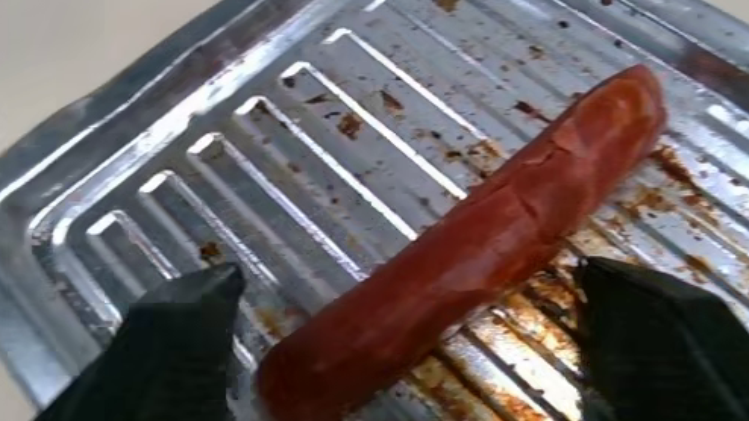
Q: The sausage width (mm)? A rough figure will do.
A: About 16 millimeters.
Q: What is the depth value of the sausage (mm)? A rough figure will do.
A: Roughly 102 millimeters from the viewpoint.
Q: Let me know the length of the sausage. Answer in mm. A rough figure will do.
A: I'd put the sausage at 94 millimeters.
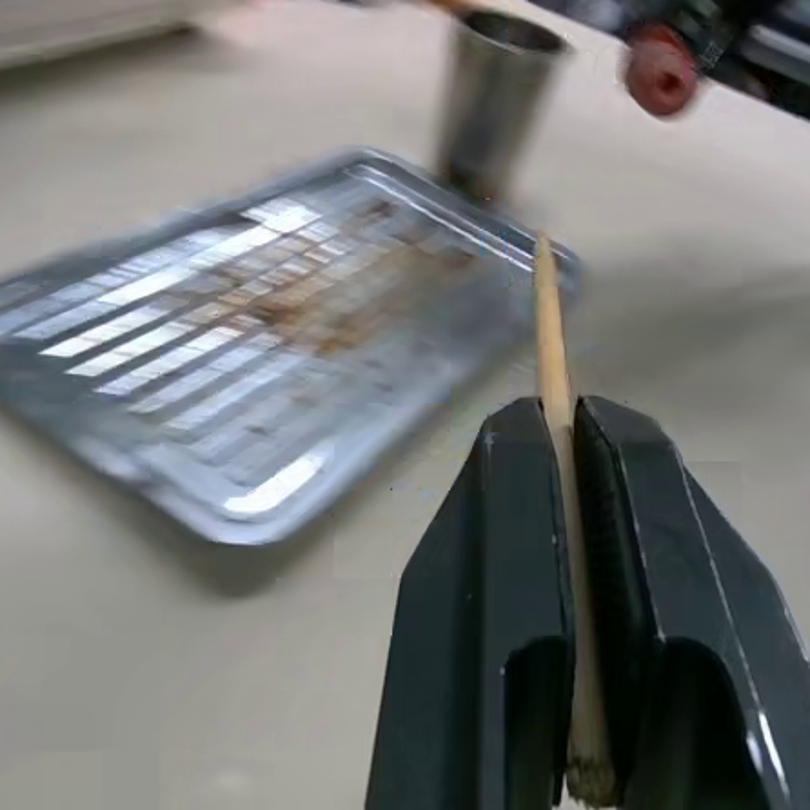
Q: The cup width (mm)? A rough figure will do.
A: About 47 millimeters.
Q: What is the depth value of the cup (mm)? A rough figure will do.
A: Roughly 335 millimeters from the viewpoint.
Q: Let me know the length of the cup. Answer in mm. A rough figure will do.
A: I'd put the cup at 94 millimeters.
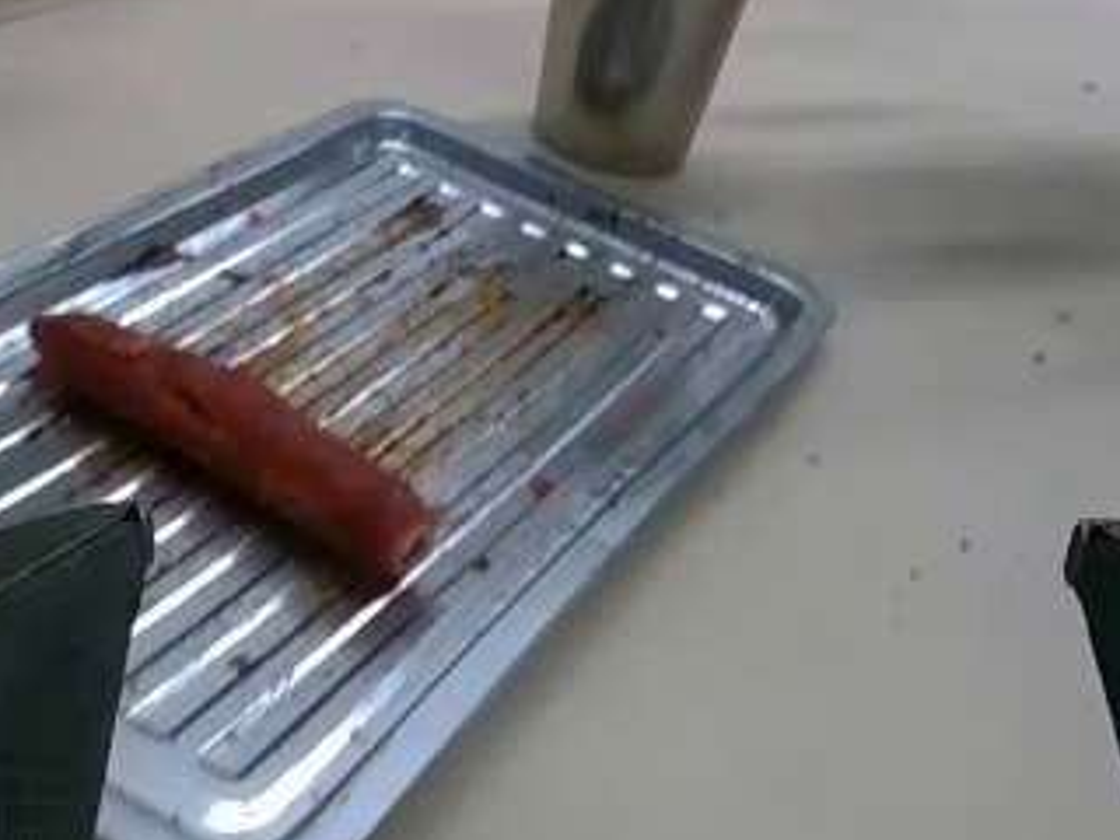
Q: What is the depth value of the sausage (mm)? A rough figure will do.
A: Roughly 246 millimeters from the viewpoint.
